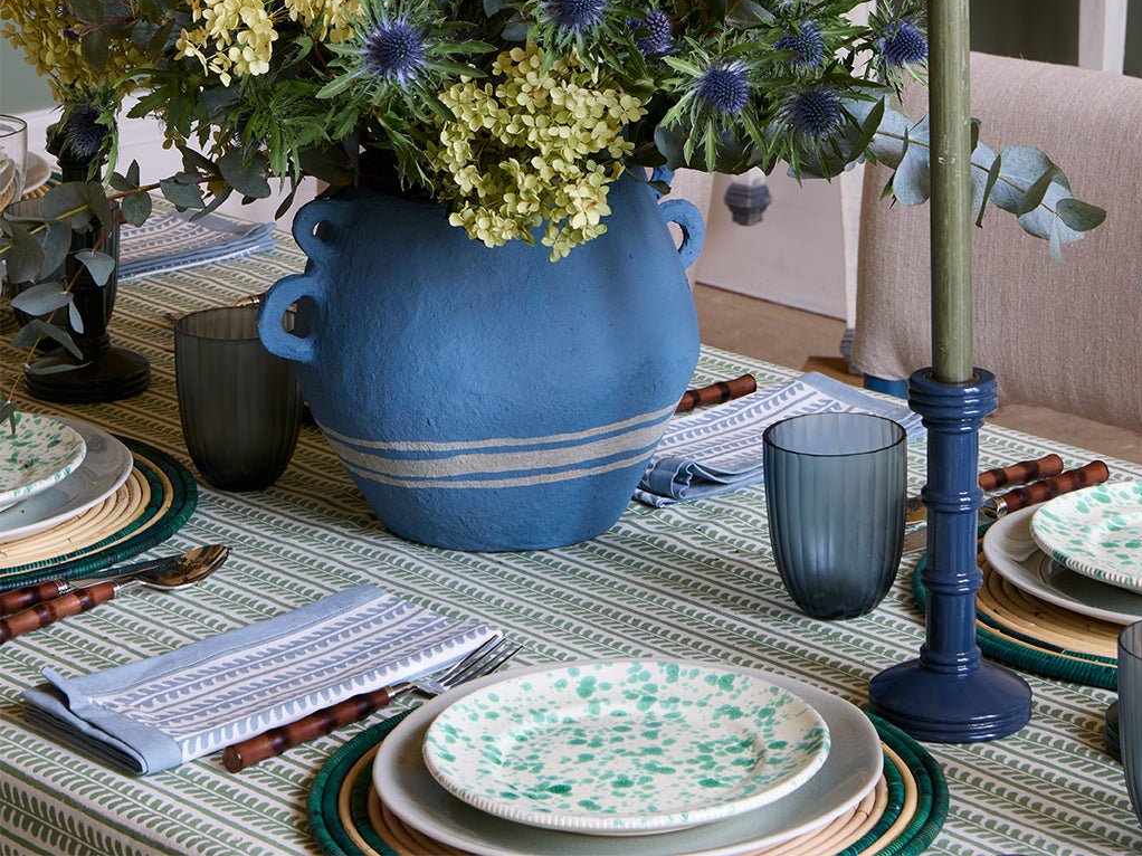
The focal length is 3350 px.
The camera is separated from the blue linen napkin at pixel 249,678 by 6 ft.
The green taper candle at pixel 952,169 lies at roughly 5 ft from the camera.
